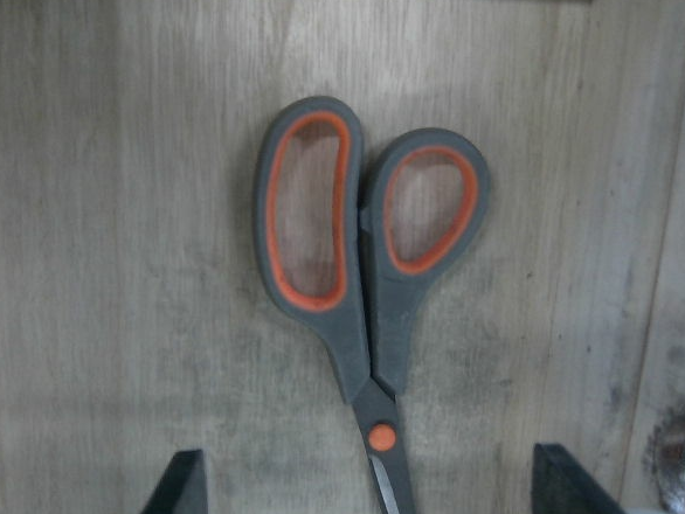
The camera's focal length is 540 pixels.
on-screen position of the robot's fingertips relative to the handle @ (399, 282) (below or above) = below
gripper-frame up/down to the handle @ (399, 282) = up 5 centimetres
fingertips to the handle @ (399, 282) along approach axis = 3 centimetres
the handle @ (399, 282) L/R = right
